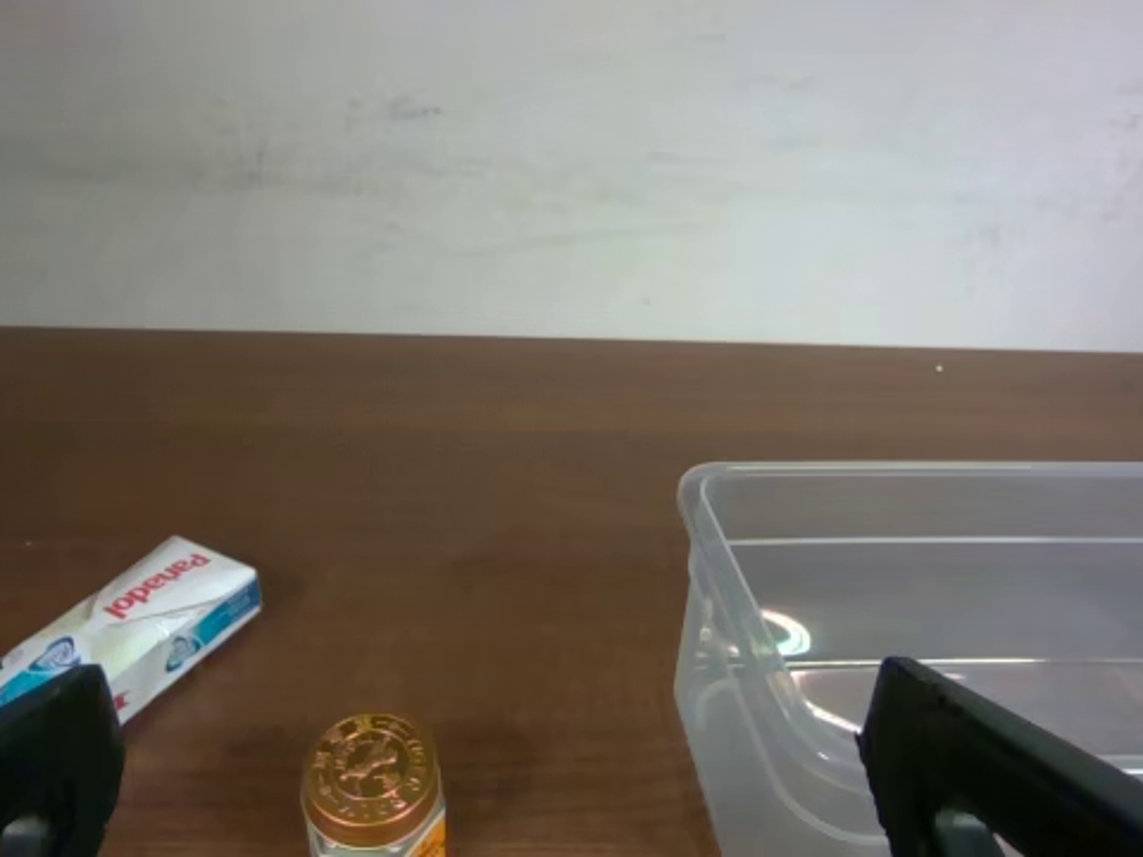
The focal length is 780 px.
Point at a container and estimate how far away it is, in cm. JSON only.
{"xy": [1056, 579], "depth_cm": 31.5}
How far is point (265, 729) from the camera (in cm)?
29.6
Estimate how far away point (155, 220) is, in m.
0.59
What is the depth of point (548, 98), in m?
0.56
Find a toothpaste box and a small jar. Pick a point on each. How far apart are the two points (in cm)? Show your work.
Toothpaste box: at (177, 603), depth ≈ 31.3 cm
Small jar: at (372, 796), depth ≈ 21.7 cm
Offset in the image plane ≈ 10.1 cm
Depth offset = 31.3 − 21.7 = 9.6 cm
Total distance = √(offset in the image plane² + depth offset²) = √(10.1² + 9.6²) = 13.9 cm
